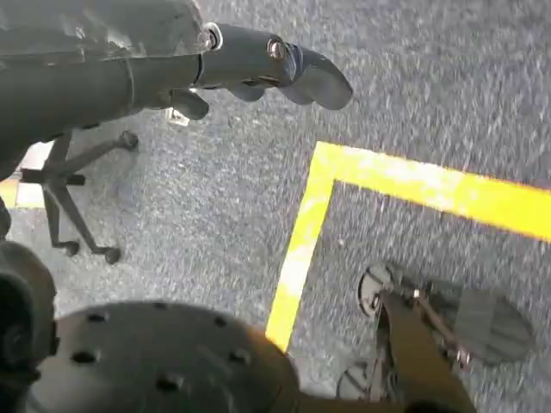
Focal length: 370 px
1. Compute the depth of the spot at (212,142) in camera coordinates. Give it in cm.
approx. 77.3 centimeters
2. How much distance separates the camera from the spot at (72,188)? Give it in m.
approx. 1.113 meters
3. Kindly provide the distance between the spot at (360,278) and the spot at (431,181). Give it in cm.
approx. 17.5 centimeters
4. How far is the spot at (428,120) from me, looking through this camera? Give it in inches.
approx. 20.6 inches
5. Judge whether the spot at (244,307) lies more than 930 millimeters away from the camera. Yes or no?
no
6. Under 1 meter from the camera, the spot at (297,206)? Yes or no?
yes
